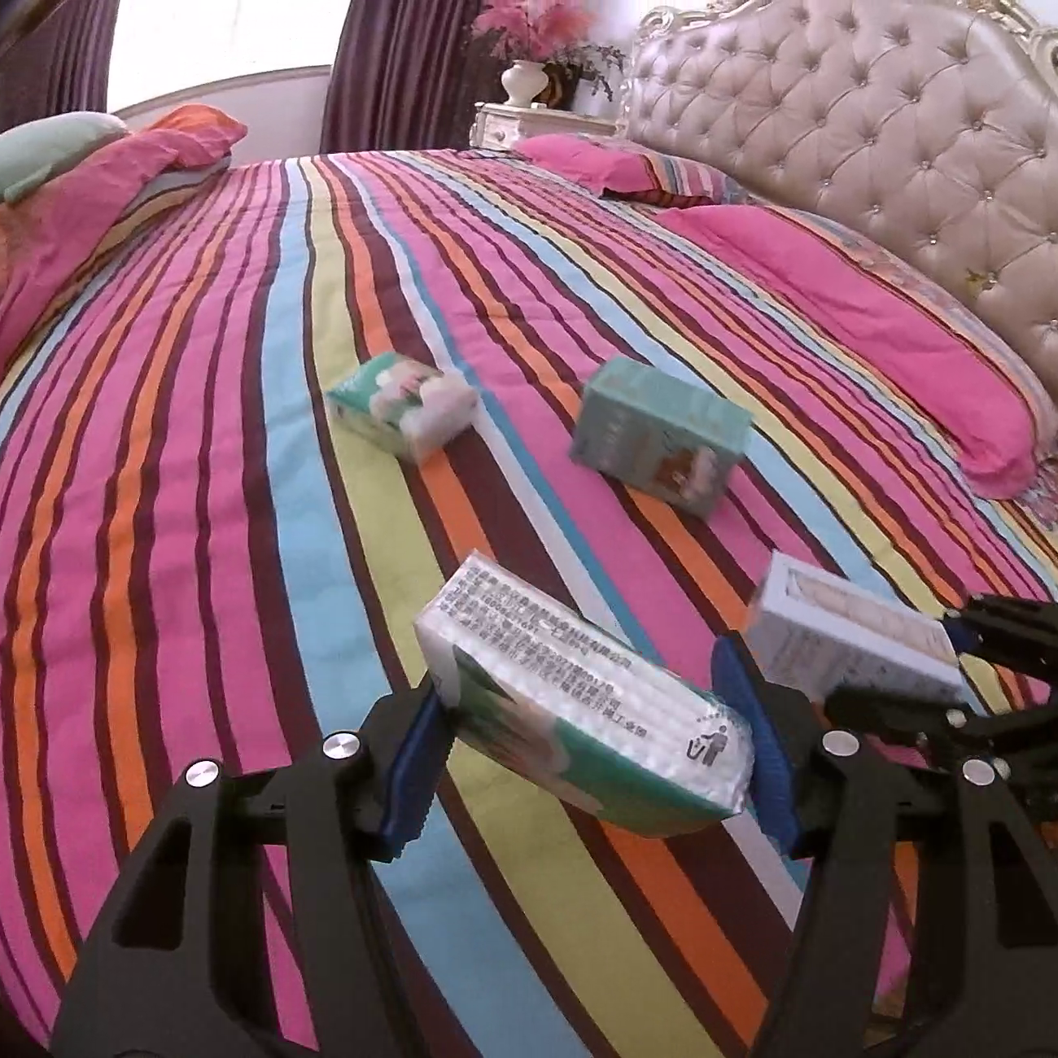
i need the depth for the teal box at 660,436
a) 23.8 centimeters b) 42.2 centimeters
a
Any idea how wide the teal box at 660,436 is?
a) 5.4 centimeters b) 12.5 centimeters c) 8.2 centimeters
c
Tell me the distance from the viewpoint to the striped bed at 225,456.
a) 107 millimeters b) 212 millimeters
b
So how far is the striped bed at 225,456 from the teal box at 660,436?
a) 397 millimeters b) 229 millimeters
b
